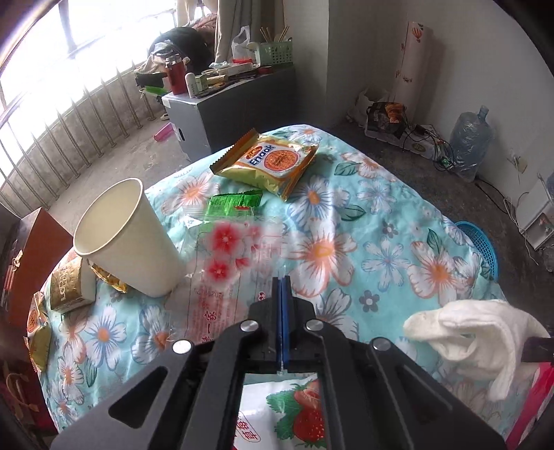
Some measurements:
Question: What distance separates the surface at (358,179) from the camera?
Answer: Approximately 8.5 in.

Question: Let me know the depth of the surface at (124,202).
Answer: Approximately 5.4 in.

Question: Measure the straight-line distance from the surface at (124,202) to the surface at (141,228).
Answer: Approximately 1.9 in.

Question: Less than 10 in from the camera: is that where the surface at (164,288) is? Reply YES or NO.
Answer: YES.

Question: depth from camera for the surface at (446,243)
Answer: Approximately 6.7 in.

